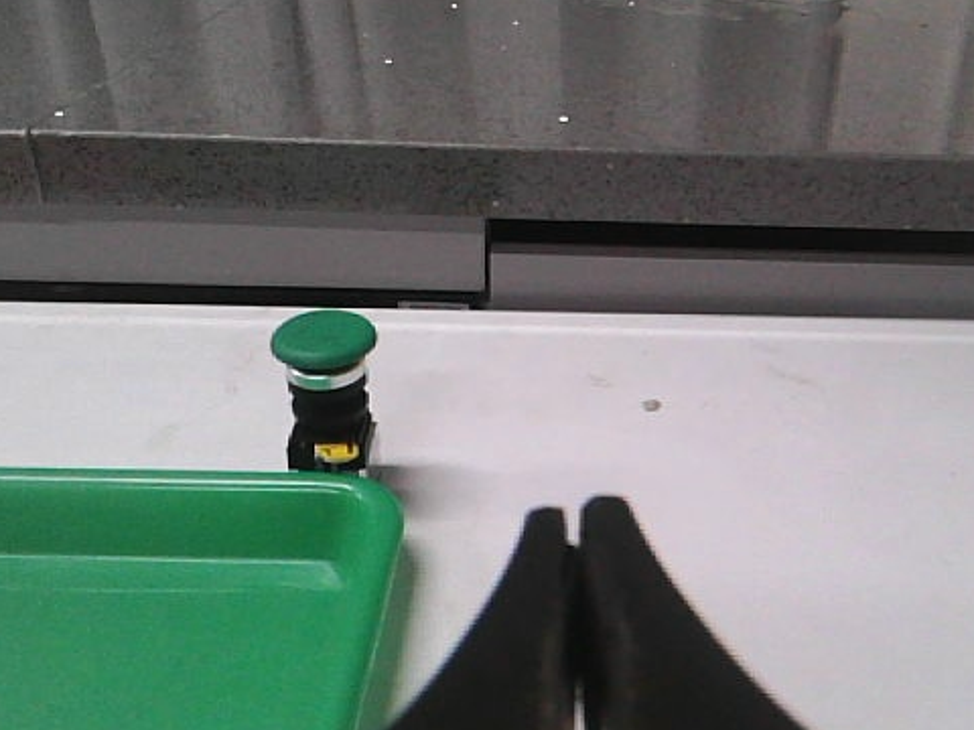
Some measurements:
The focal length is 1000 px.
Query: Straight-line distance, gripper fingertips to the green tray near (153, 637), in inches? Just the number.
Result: 11.0
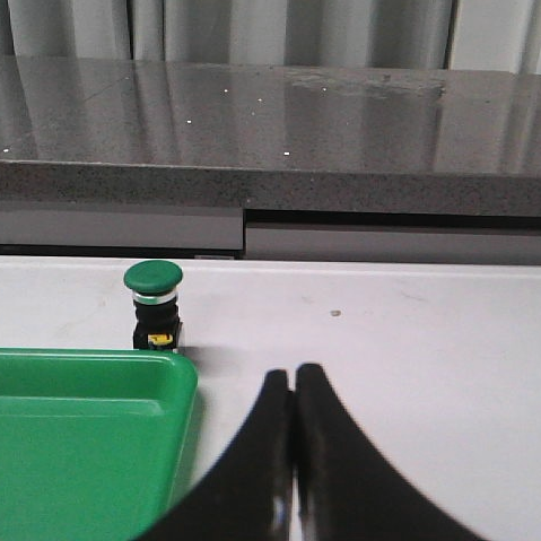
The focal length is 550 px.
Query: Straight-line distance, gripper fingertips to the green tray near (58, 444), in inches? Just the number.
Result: 10.9
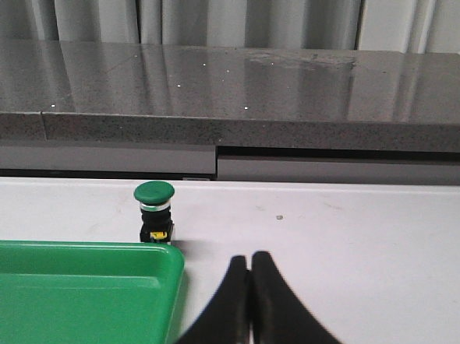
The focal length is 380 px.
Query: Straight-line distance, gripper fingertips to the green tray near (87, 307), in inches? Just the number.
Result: 10.9
